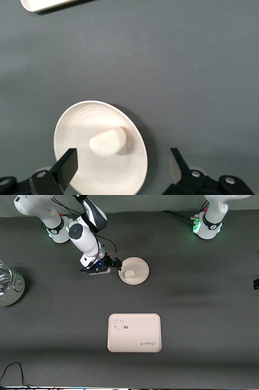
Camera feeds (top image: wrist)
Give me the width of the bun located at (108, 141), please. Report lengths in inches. ~1.7 inches
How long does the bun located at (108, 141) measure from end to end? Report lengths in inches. ~2.5 inches
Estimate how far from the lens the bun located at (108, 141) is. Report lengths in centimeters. ~27.3 centimeters
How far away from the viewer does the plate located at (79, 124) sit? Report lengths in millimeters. ~313 millimeters
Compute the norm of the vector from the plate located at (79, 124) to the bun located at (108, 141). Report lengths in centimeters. ~7.9 centimeters
